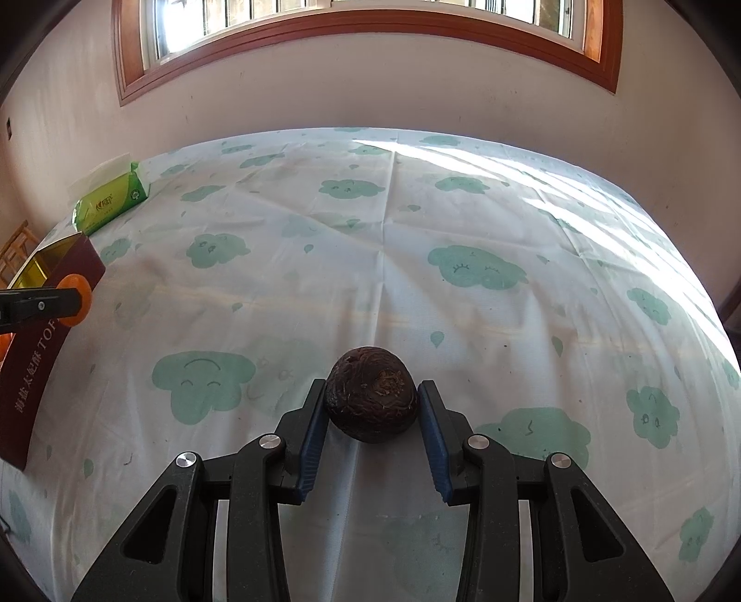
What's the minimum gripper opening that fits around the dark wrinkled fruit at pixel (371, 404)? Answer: Something like 3.6 cm.
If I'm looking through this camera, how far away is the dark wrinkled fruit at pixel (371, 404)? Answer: That's 10.1 cm.
